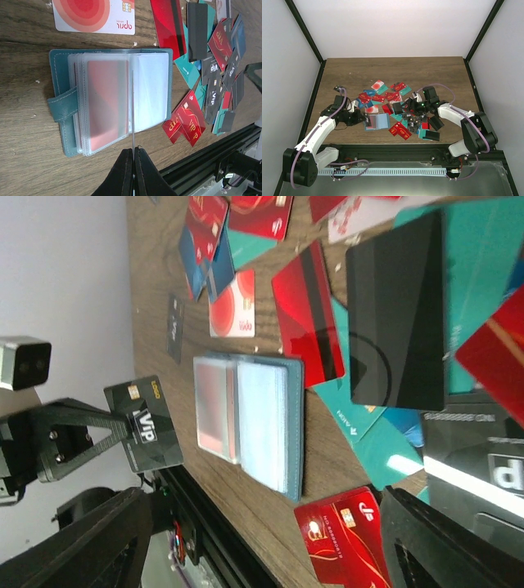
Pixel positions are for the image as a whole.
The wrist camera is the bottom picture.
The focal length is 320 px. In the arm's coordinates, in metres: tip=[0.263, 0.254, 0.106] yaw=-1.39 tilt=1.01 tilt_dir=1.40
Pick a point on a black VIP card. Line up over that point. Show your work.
Black VIP card: pixel (150, 435)
Going straight down, the gripper lands at: (432, 452)
Error right in the image ≈ -0.216 m
Error up in the image ≈ -0.032 m (as if seen from straight overhead; perspective puts the point's pixel above the landing spot)
Image right, in the arm's axes = (cos(yaw), sin(yaw)) = (cos(-1.39), sin(-1.39)) = (0.180, -0.984)
Image up, in the arm's axes = (-sin(yaw), cos(yaw)) = (0.984, 0.180)
Move = error right * image right + error up * image up = -0.216 * (0.180, -0.984) + (-0.032) * (0.984, 0.180) = (-0.070, 0.207) m
Goal = tip + move = (0.263, 0.254) + (-0.070, 0.207) = (0.193, 0.461) m
Distance to move = sqrt((-0.070)^2 + 0.207^2) = 0.219 m
Lined up already (within 0.02 m)? 0.219 >= 0.02, so no
